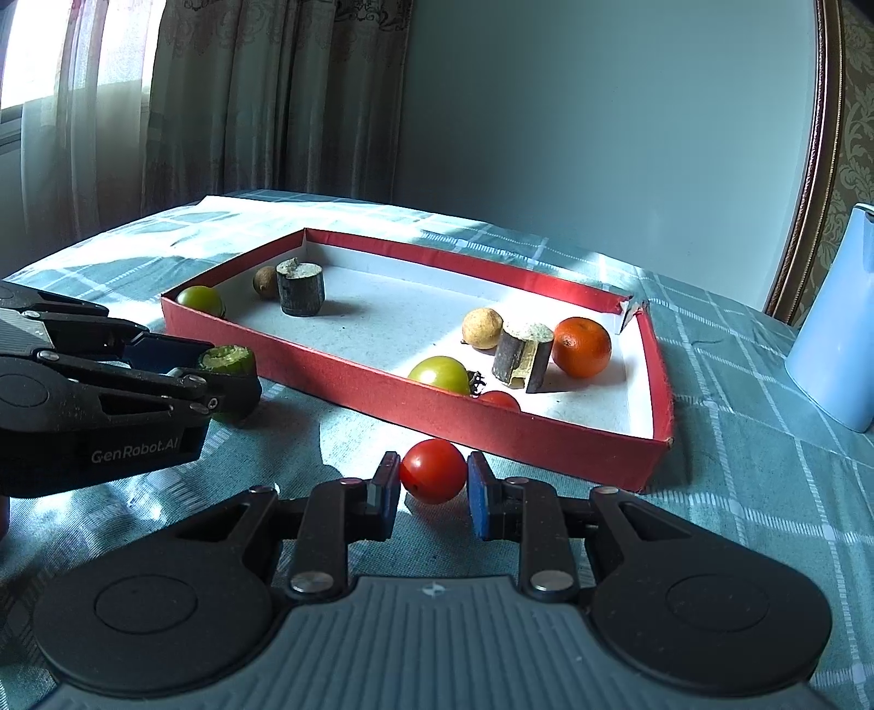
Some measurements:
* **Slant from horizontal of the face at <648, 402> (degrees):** 78
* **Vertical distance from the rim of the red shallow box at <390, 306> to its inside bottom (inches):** 1.3
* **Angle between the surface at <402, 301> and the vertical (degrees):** 89
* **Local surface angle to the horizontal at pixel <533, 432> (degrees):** 82
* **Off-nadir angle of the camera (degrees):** 58
